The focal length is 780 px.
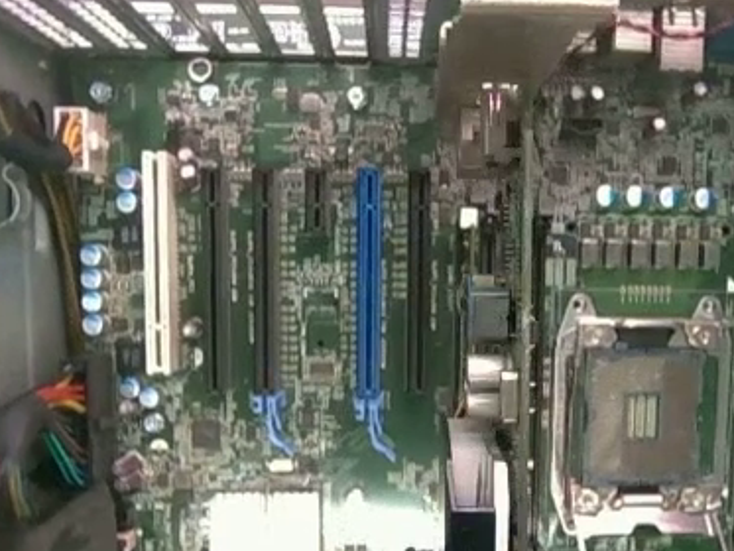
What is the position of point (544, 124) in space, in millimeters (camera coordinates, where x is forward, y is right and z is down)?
(317, 73, -61)

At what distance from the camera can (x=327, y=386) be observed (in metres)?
0.32

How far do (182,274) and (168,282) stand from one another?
1.2 cm

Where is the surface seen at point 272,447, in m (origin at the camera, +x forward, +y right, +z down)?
(0.321, -0.039, 0.072)

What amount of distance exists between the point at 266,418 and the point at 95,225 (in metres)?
0.10

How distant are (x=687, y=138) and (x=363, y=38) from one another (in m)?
0.14

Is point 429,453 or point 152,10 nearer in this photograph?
point 152,10

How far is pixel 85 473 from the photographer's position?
30.1cm

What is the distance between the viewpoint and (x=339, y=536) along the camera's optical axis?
12.60 inches

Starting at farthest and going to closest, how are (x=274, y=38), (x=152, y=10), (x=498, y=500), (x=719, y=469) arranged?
1. (x=719, y=469)
2. (x=274, y=38)
3. (x=152, y=10)
4. (x=498, y=500)

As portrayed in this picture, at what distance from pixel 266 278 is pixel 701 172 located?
184 mm

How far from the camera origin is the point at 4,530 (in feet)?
0.80

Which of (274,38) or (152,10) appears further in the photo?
(274,38)

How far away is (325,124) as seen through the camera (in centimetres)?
32.1

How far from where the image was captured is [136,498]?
324 millimetres

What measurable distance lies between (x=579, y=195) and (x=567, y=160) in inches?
0.60

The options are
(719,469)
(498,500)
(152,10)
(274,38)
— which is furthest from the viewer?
(719,469)

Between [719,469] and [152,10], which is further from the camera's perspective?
[719,469]

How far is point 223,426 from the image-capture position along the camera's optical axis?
1.057 feet

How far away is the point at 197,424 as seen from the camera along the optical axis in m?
0.32

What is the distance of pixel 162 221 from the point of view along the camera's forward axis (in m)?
0.31

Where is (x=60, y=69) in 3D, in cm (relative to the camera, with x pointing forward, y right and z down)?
(32.2, -11.8, -7.9)

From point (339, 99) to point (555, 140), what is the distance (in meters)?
0.09
